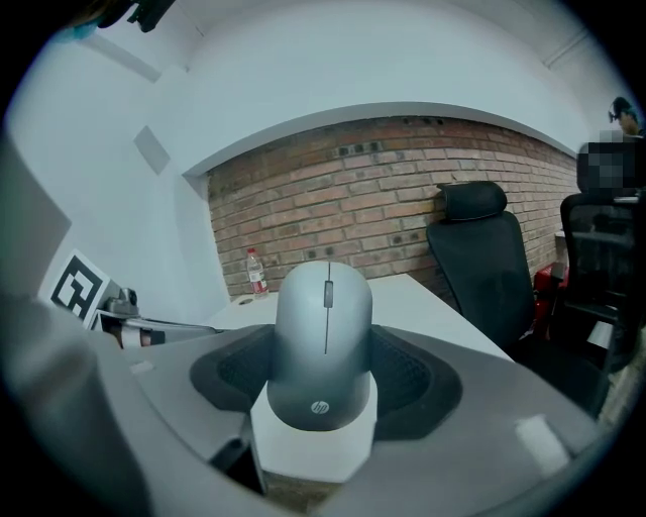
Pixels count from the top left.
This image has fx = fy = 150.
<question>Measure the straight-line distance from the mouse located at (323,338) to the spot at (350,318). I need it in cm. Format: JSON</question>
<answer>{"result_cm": 2.0}</answer>
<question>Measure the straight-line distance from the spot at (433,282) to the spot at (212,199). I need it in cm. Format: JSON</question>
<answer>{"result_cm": 117.4}</answer>
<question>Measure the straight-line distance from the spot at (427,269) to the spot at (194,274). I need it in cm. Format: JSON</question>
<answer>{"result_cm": 105.8}</answer>
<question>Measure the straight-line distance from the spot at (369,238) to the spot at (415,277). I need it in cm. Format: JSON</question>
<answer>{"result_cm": 26.8}</answer>
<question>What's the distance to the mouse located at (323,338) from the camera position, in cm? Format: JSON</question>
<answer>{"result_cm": 7.9}</answer>
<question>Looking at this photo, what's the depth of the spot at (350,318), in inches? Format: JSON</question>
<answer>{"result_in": 3.4}</answer>
